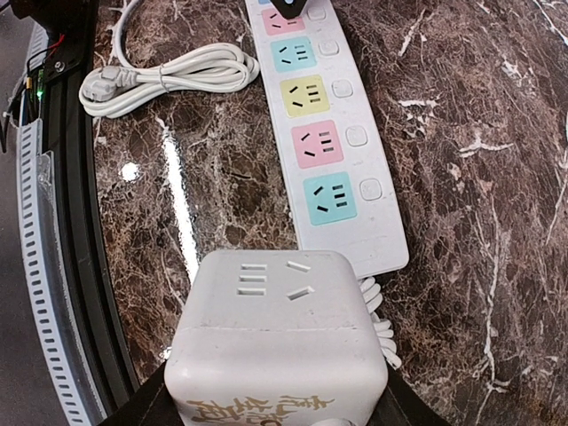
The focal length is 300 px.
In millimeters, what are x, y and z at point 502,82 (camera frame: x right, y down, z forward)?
(242, -139, 241)

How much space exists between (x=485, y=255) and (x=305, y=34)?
251 mm

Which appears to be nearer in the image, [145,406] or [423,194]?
[145,406]

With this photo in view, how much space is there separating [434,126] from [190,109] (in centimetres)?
22.5

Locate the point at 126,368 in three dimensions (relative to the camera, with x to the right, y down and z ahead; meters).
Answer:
(-0.144, 0.150, 0.244)

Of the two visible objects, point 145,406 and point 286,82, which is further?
point 286,82

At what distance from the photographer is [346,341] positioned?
71 millimetres

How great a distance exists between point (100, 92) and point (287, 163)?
0.613ft

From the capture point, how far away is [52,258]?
0.259 meters

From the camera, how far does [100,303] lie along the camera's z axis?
0.827ft

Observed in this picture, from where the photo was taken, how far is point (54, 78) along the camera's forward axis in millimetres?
280

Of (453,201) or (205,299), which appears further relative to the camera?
(453,201)

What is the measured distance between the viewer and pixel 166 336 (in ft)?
0.800

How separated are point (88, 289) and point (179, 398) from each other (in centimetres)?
25.1

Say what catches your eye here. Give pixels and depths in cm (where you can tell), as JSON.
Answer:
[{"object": "white cube plug", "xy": [277, 337], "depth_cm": 7.1}, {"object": "curly cord", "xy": [380, 330]}]

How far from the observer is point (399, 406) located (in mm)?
64

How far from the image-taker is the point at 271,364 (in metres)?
0.064

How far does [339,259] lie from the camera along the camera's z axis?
10.5 centimetres
